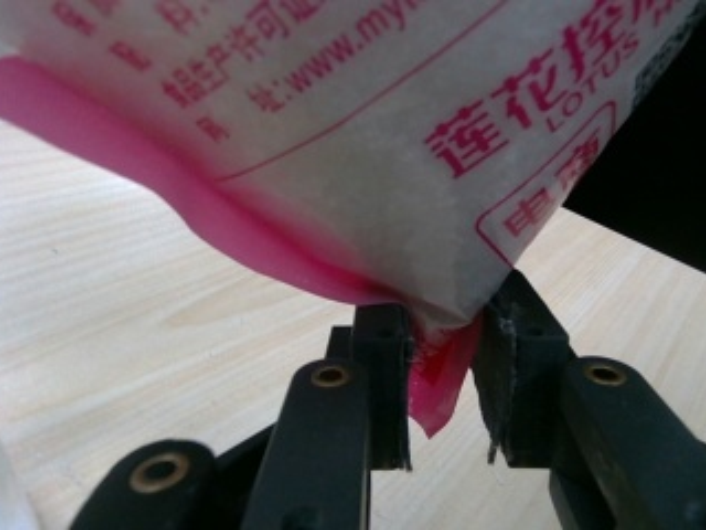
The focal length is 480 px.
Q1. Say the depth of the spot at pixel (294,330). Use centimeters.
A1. 19.9 centimeters

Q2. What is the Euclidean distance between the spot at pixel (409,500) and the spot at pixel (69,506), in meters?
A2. 0.093 meters

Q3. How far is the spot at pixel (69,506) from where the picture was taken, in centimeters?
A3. 13.3 centimeters

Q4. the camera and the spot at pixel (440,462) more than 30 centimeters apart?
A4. no

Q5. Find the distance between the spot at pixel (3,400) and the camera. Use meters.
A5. 0.157 meters

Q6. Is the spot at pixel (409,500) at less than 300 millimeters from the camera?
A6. yes

